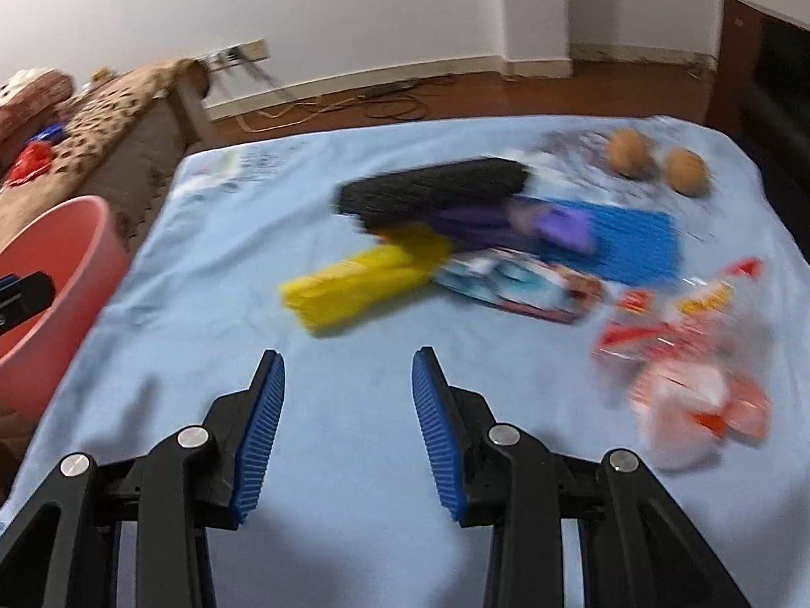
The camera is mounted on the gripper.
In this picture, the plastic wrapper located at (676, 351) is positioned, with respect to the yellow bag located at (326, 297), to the right.
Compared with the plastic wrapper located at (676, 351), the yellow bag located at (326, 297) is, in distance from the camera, farther.
